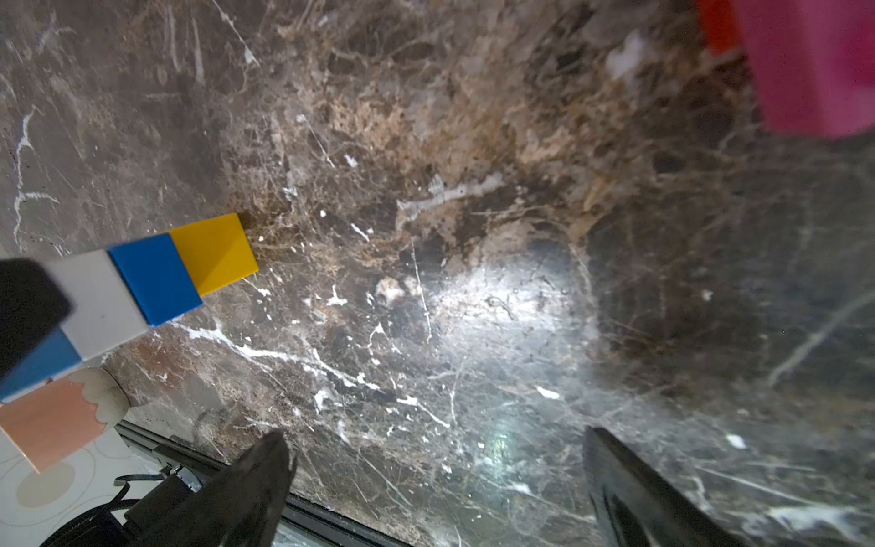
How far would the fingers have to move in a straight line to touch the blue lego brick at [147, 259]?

5.1 in

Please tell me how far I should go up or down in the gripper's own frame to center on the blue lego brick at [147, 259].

1.5 in up

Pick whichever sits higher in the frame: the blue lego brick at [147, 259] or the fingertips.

the blue lego brick at [147, 259]

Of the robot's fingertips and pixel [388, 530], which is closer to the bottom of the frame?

pixel [388, 530]

